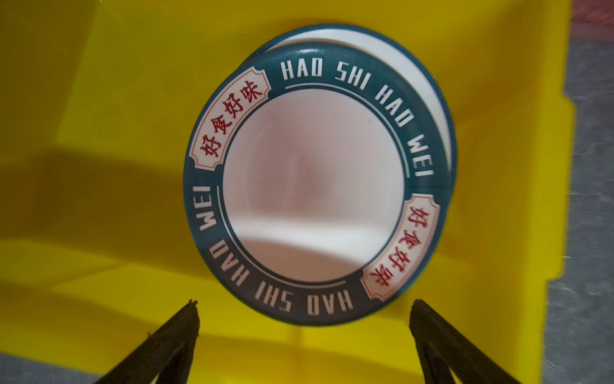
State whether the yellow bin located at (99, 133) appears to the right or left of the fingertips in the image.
left
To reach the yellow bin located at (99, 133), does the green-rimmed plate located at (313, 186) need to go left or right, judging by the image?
left
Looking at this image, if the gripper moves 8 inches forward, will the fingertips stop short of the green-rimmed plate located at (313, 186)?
no
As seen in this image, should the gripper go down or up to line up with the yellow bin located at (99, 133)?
up
